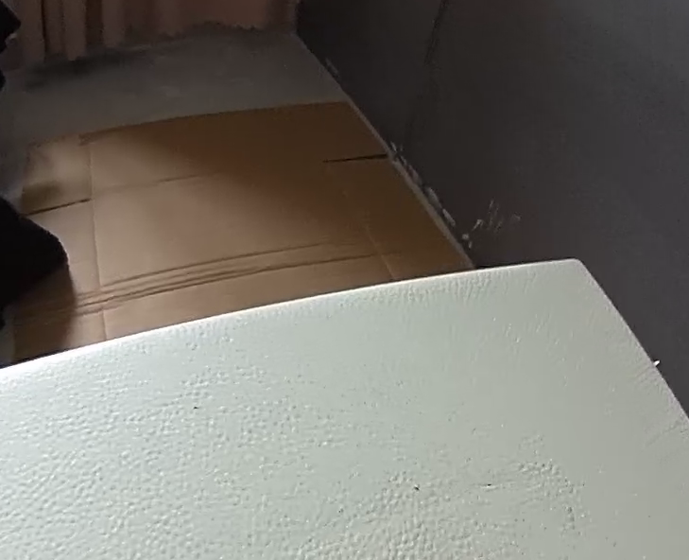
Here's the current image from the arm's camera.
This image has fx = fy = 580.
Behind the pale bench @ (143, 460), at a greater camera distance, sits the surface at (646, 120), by 42 cm.
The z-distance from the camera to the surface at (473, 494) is 16 cm.
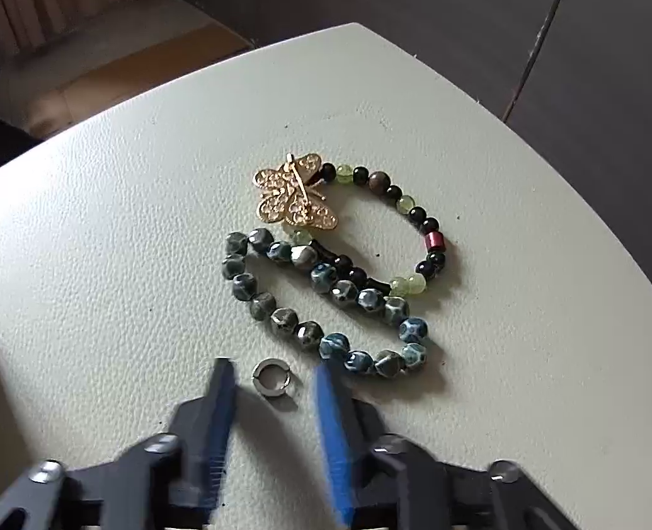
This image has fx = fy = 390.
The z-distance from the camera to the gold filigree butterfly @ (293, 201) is 15 cm.
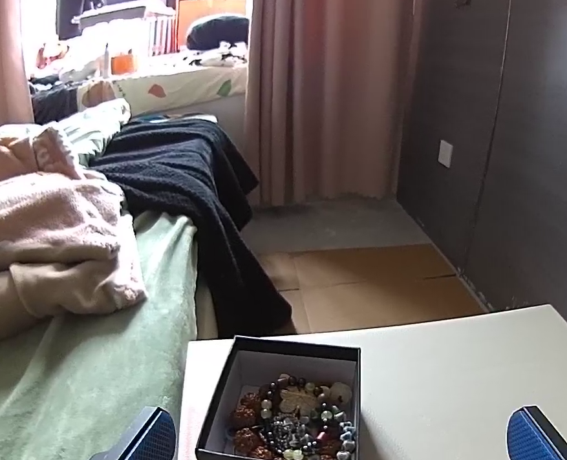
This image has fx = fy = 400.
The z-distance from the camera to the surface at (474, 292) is 118 cm.
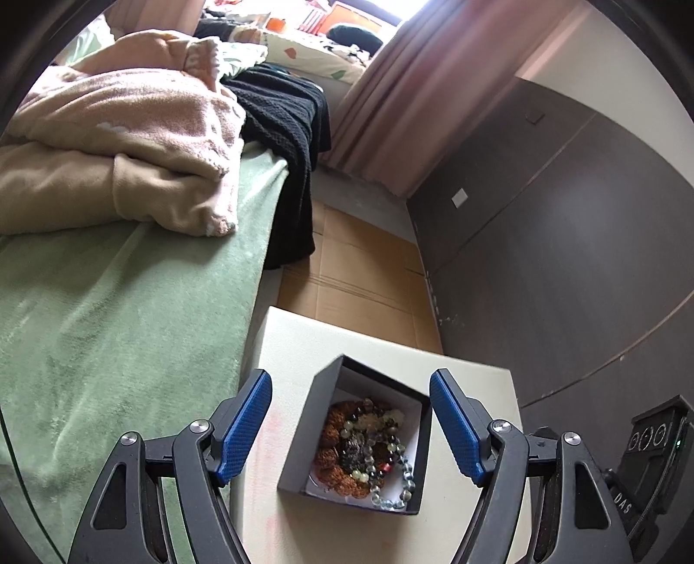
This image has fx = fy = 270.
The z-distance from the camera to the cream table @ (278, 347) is 25 cm.
